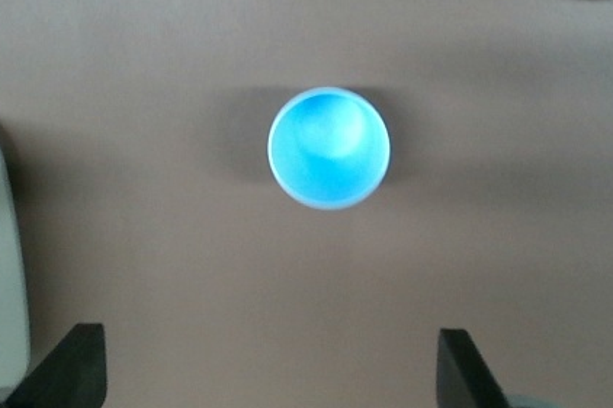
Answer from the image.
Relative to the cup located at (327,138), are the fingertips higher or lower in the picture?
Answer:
lower
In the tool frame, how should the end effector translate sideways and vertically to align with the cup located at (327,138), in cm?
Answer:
2.5 cm right; 4.4 cm up
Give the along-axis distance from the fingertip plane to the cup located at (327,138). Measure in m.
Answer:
0.274 m
